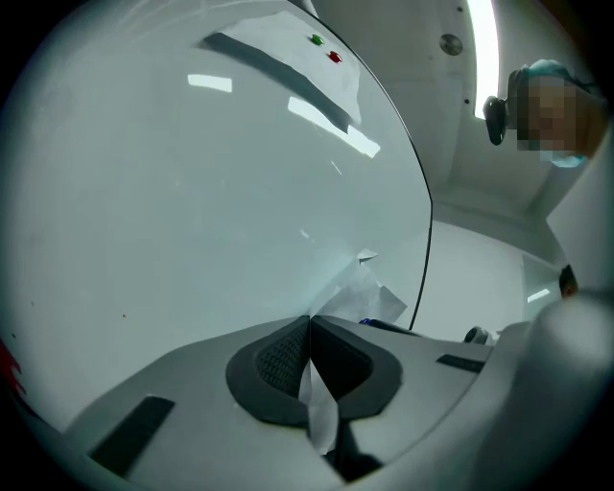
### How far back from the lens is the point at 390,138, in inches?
9.3 inches

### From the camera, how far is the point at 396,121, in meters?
0.294 meters

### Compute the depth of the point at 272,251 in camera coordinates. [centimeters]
9.3 centimeters

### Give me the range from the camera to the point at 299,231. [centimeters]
10.6 centimeters

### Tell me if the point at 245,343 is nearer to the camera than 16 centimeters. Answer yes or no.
yes

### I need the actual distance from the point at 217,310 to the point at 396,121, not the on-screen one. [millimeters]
540 millimeters

